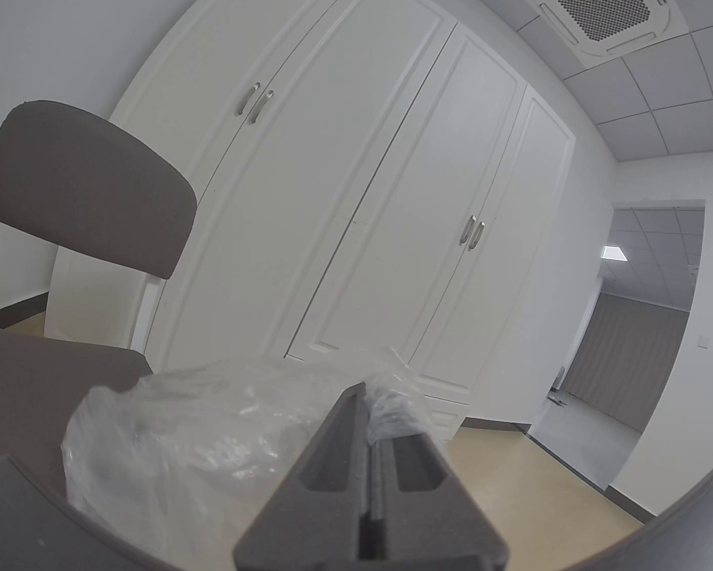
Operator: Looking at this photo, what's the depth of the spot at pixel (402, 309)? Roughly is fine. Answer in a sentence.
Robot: That's 0.84 meters.
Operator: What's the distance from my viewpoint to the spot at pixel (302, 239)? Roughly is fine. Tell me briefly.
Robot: Close to 0.72 meters.
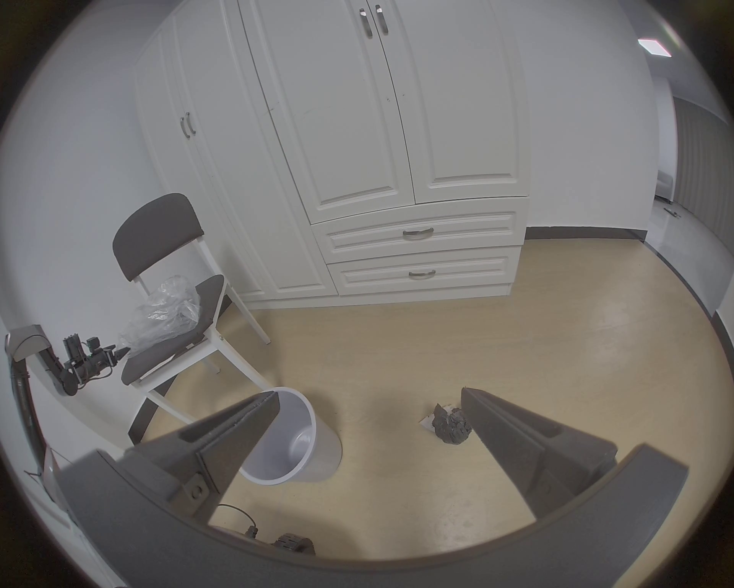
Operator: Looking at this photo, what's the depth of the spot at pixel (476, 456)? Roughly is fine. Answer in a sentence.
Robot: That's 0.39 meters.
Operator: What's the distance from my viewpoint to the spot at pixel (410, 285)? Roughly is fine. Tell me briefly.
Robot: Close to 0.84 meters.
